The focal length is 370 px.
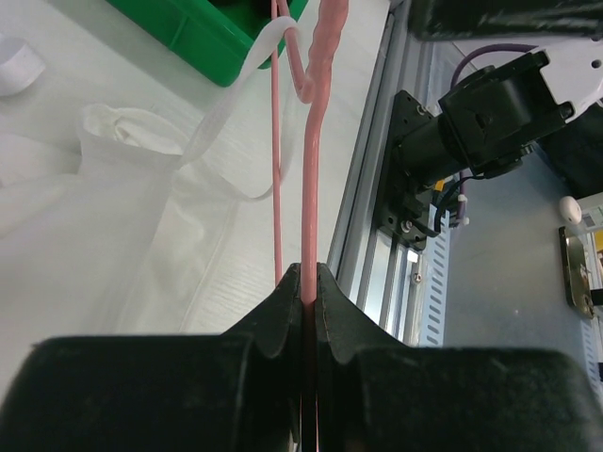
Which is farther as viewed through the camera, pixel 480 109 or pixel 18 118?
pixel 480 109

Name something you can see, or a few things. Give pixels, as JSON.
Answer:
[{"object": "thin white strap", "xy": [217, 115]}, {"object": "hanger", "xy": [309, 188]}]

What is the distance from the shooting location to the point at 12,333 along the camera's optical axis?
17.9cm

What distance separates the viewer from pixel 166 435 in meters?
0.029

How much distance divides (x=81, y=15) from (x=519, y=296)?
0.551m

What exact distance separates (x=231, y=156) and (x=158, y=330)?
0.138 meters

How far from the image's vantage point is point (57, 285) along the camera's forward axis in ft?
0.639

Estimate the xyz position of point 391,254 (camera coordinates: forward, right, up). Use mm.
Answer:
(364, 84, -28)

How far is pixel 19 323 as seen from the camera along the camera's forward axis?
181mm

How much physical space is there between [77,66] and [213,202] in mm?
122

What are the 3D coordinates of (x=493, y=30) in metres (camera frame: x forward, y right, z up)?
(0.066, 0.034, 0.036)

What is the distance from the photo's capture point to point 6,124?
203mm

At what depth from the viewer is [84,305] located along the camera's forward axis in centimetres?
20.0

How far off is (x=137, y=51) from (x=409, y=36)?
0.404m

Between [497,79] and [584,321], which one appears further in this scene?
[584,321]

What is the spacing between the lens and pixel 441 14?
6.3 cm

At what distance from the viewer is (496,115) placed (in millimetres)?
299
